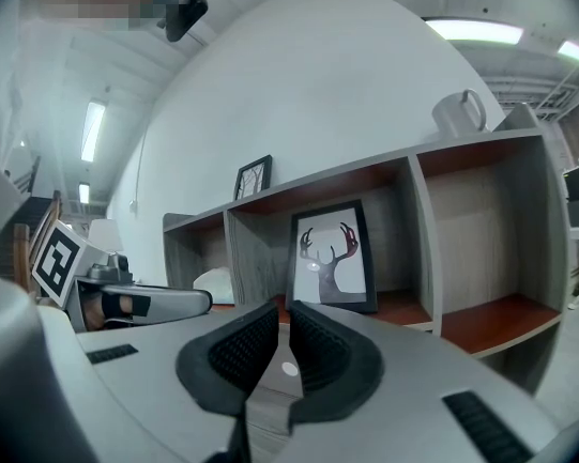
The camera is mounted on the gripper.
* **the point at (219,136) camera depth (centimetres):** 52
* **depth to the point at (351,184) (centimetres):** 25
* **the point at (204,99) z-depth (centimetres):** 60
